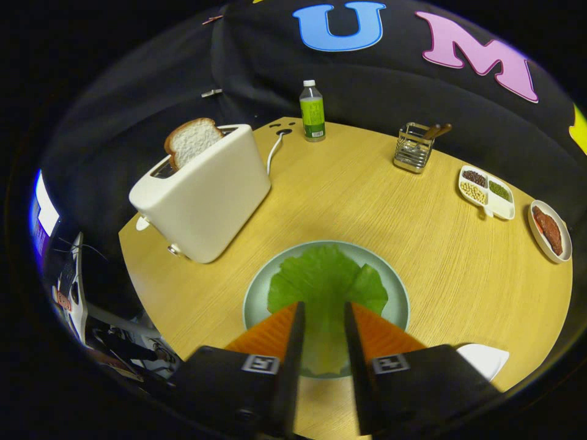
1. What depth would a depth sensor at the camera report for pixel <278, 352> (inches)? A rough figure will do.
Roughly 3 inches from the viewpoint.
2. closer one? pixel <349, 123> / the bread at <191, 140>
It's the bread at <191, 140>.
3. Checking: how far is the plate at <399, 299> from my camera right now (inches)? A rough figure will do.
Around 8 inches.
